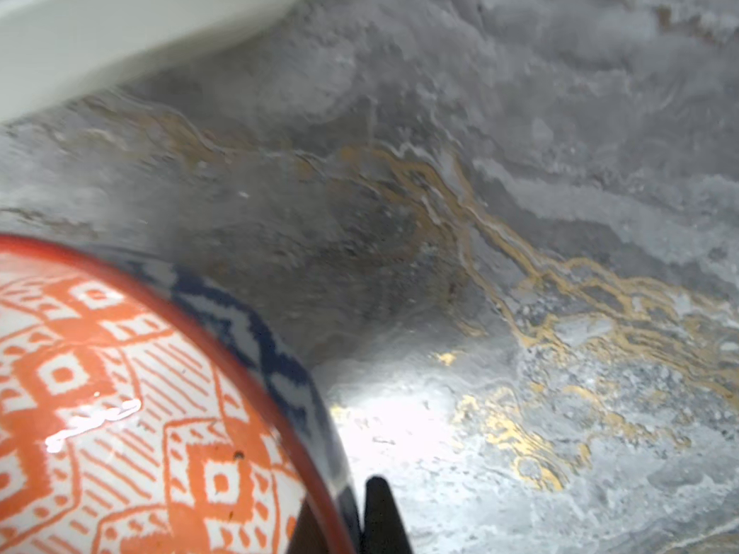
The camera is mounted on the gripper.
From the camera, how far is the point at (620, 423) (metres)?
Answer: It's roughly 0.156 metres from the lens.
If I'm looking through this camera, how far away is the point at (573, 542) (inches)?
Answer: Looks like 6.5 inches.
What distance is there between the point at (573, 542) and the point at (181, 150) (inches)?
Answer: Straight line: 7.0 inches.
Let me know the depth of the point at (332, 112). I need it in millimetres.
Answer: 149 millimetres.
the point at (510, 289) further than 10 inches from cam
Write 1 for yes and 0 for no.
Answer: 0
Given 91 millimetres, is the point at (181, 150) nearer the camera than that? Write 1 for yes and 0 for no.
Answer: 0
